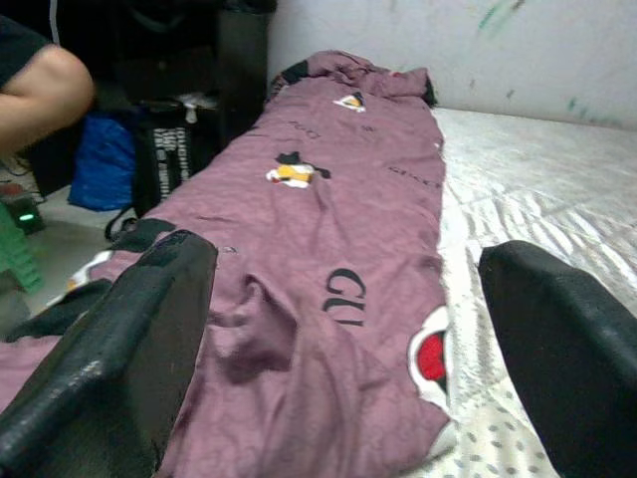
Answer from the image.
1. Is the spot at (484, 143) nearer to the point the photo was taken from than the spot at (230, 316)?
no
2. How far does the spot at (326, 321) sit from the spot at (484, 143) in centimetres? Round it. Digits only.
85
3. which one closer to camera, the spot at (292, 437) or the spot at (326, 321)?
spot at (292, 437)
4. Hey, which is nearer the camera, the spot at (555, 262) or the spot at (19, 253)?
spot at (555, 262)
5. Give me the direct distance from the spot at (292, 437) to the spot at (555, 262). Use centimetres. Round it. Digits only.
21
